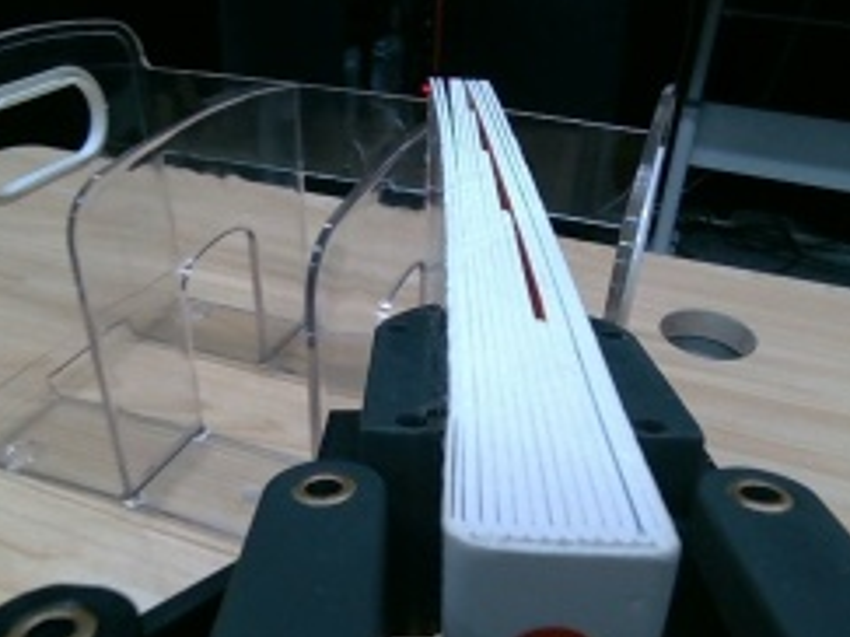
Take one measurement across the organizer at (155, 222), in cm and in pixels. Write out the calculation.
Real span ≈ 18.4 cm
Edge pixels: (76, 483), (179, 72)
Span in pixels = sqrt((179 - 76)^2 + (483 - 72)^2) = 424 px
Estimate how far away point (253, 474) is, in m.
0.304
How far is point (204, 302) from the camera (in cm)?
41.1
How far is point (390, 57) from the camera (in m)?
1.894
